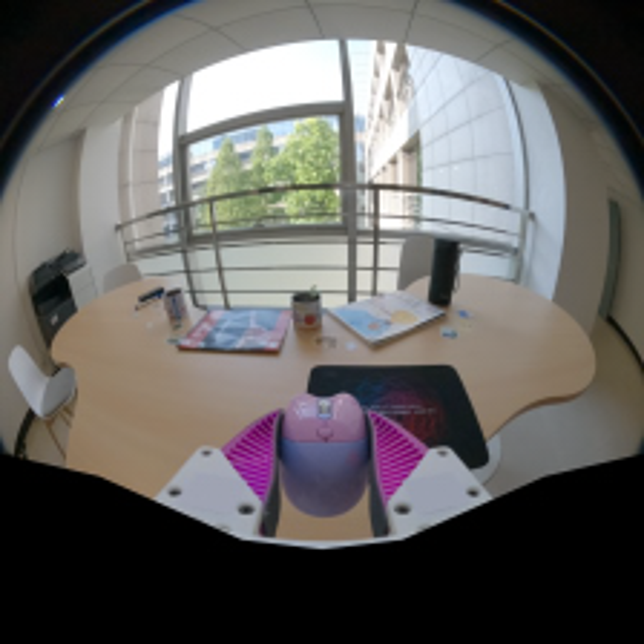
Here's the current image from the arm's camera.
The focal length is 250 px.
Figure out whether the spot at <441, 363> or the spot at <352, 297> is nearer the camera. Format: JSON
Answer:
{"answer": "spot at <441, 363>"}
how far apart the spot at <507, 346> and the spot at <311, 156>
[meters] Format: JSON
Answer:
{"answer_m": 1.784}
I'd like the distance from the camera to the spot at <311, 156>. [meters] Format: JSON
Answer:
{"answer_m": 1.601}
